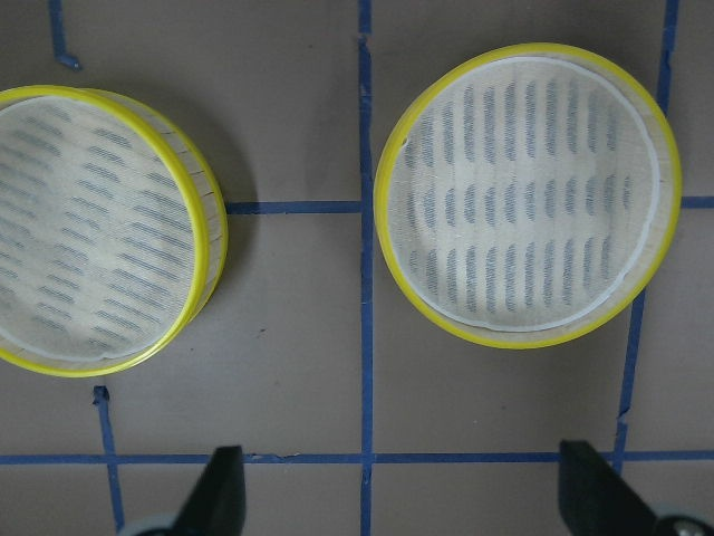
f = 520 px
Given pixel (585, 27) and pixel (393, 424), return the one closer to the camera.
pixel (585, 27)
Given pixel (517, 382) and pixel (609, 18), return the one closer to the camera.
pixel (609, 18)
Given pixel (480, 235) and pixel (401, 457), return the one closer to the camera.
pixel (480, 235)
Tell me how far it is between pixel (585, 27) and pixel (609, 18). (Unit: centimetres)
2.0 cm
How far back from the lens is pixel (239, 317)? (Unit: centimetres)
46.0 cm
